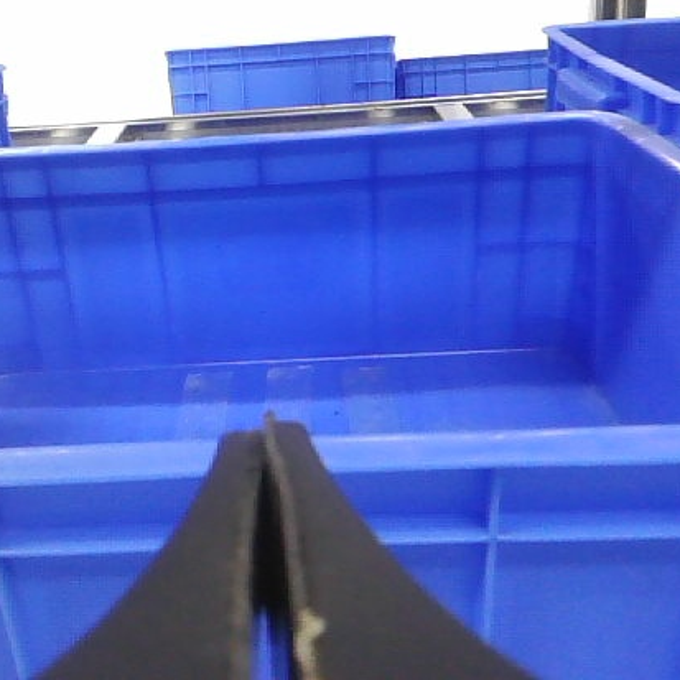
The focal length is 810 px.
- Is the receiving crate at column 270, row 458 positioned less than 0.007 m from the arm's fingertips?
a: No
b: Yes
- a
